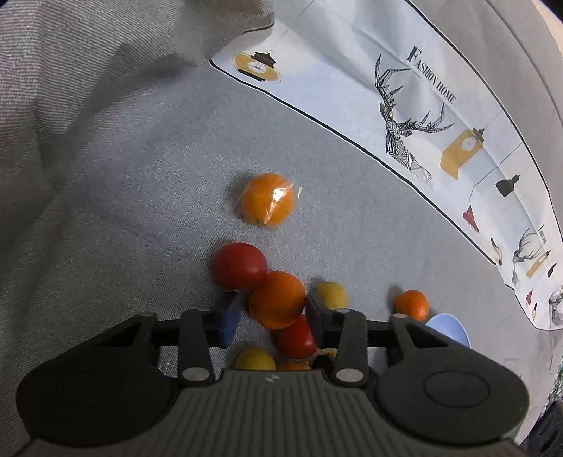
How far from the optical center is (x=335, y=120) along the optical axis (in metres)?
0.308

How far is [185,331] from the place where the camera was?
0.081m

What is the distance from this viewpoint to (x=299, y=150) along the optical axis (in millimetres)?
257

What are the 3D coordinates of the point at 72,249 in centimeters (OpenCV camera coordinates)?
(-12.9, 0.9, 12.9)

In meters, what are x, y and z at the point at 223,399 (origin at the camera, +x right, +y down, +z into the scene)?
(-0.012, 0.038, 0.051)

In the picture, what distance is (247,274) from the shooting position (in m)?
0.161

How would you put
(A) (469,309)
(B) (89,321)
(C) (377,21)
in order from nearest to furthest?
(B) (89,321) < (C) (377,21) < (A) (469,309)

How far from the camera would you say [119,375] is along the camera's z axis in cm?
5.2

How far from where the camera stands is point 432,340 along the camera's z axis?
0.071 m

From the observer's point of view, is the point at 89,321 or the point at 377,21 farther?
the point at 377,21

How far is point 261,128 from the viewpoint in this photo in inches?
9.56

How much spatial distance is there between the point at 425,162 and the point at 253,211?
0.372 meters

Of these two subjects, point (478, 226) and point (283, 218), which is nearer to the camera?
point (283, 218)

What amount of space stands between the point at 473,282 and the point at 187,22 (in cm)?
52.9

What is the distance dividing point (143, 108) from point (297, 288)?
0.620 ft

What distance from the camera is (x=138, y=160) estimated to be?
0.563ft

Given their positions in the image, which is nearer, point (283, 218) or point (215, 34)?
point (215, 34)

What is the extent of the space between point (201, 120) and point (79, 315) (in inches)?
7.25

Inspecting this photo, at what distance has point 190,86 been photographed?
0.706ft

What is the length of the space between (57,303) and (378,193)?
33.2 cm

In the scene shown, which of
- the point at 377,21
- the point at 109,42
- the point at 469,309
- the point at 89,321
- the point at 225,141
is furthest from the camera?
the point at 469,309

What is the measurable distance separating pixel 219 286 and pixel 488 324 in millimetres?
524

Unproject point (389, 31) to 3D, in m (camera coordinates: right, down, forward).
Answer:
(0.167, -0.297, 0.264)
